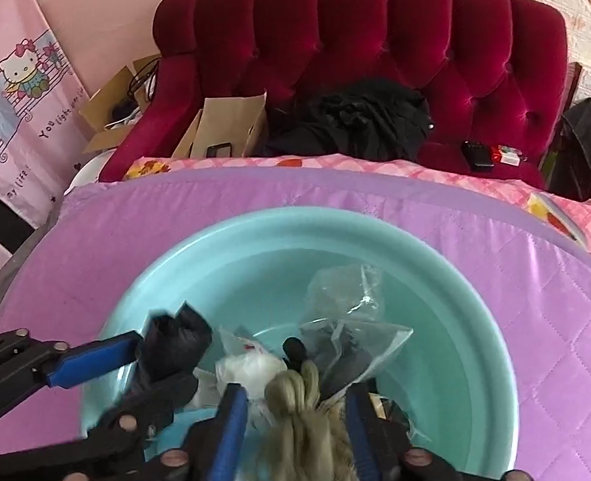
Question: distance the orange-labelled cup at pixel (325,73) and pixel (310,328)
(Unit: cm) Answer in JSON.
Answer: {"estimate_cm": null}

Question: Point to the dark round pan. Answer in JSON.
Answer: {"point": null}

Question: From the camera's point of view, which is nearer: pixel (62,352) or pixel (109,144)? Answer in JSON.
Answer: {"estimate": "pixel (62,352)"}

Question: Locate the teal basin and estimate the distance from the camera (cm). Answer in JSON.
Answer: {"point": [470, 336], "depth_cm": 17.4}

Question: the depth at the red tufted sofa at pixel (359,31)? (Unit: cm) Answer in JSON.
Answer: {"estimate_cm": 80.1}

